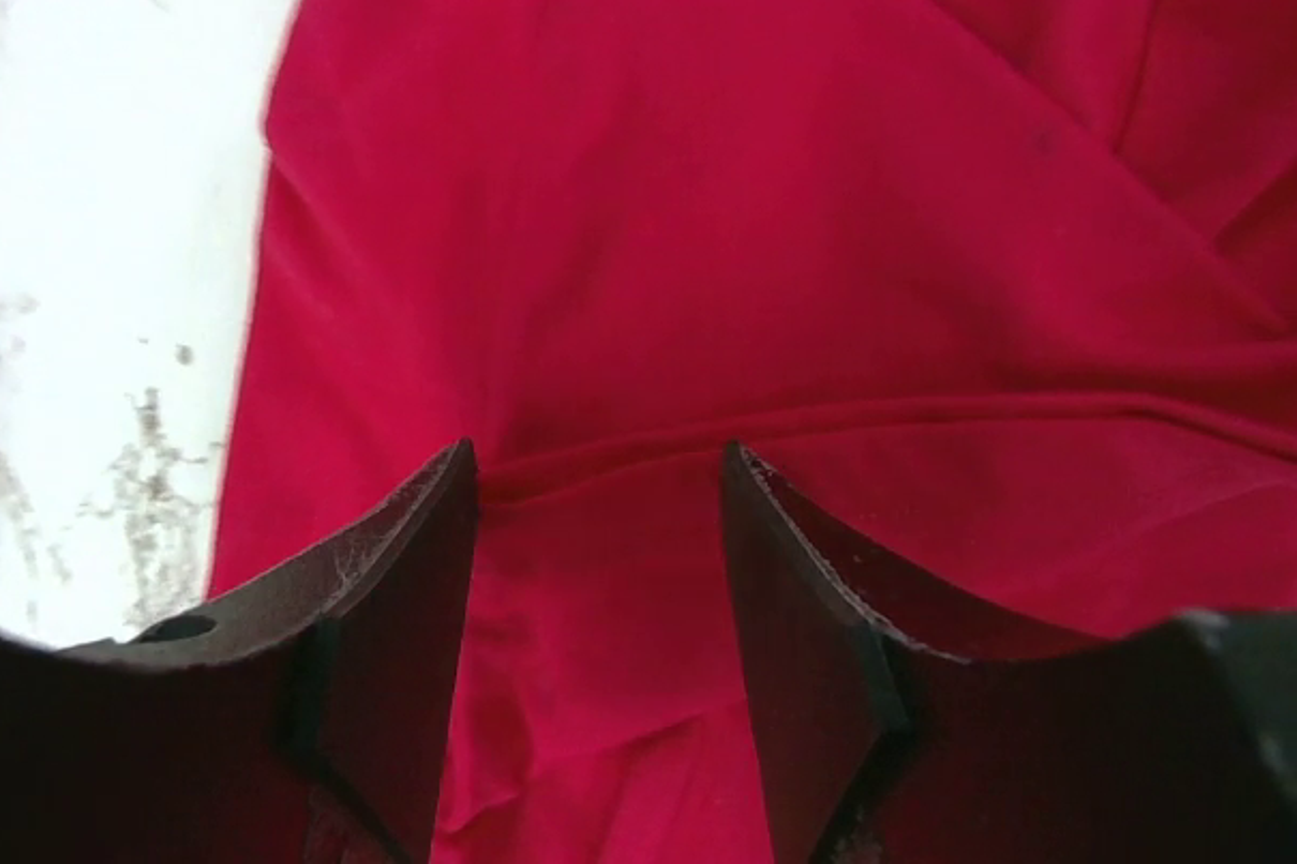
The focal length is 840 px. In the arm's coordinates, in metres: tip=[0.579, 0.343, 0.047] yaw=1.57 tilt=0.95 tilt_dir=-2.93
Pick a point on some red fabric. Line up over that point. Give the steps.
Red fabric: pixel (865, 157)
Spot straight below the gripper: (624, 460)
Error right in the image ≈ 0.048 m
Error up in the image ≈ 0.057 m
Image right, in the arm's axes = (cos(yaw), sin(yaw)) = (cos(1.57), sin(1.57)) = (0.001, 1.000)
Image up, in the arm's axes = (-sin(yaw), cos(yaw)) = (-1.000, 0.001)
Move = error right * image right + error up * image up = 0.048 * (0.001, 1.000) + 0.057 * (-1.000, 0.001) = (-0.057, 0.048) m
New position = tip + move = (0.579, 0.343) + (-0.057, 0.048) = (0.522, 0.391) m
Distance to move = sqrt((-0.057)^2 + 0.048^2) = 0.075 m
Already lined up (within 0.02 m)? 0.075 >= 0.02, so no
